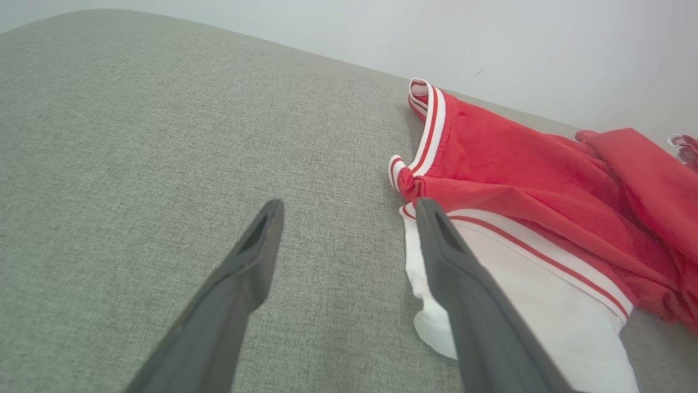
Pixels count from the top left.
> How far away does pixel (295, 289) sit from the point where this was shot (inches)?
6.6 inches
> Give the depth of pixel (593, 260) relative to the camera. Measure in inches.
8.0 inches
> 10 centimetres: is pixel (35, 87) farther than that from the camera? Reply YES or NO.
YES
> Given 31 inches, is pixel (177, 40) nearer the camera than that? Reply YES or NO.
YES
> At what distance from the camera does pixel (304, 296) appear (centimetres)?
16.7 centimetres
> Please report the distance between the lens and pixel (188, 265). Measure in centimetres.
16.3 centimetres
